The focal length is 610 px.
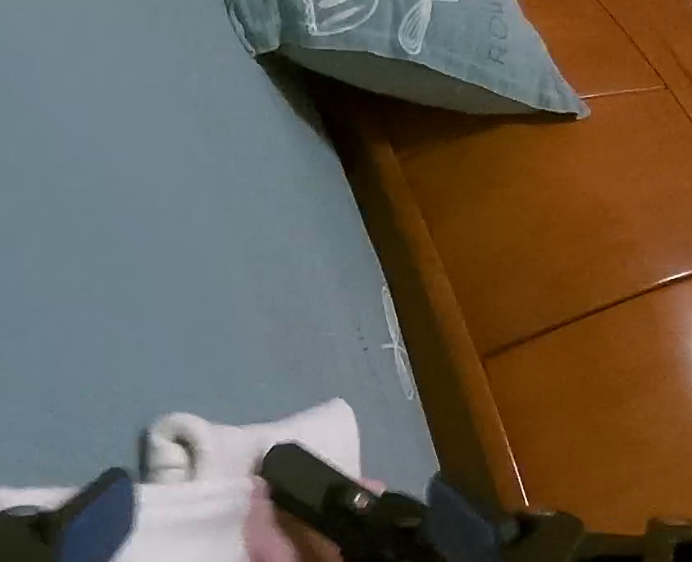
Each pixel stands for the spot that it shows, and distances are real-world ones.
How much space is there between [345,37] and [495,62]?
0.592 ft

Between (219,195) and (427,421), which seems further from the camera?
(427,421)

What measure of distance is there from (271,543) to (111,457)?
0.070 meters

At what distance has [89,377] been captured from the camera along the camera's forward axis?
172mm

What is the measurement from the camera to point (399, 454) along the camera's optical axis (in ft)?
1.476

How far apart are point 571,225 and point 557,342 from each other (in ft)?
0.436

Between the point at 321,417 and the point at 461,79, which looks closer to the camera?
the point at 321,417

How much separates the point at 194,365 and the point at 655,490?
47.2 cm

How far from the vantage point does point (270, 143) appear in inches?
18.33

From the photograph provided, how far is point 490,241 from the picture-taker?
2.064 feet

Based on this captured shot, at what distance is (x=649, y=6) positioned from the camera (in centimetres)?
78.6

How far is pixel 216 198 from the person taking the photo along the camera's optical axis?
12.70 inches

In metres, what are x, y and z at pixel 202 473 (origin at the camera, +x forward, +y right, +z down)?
(0.189, -0.046, 0.063)

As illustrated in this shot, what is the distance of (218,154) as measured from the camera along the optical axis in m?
0.350

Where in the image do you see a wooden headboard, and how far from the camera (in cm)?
(658,291), 58.1 cm

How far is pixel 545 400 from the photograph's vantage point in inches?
21.88

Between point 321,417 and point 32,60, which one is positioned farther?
point 321,417

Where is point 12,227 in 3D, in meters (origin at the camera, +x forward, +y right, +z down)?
(0.163, -0.099, -0.018)
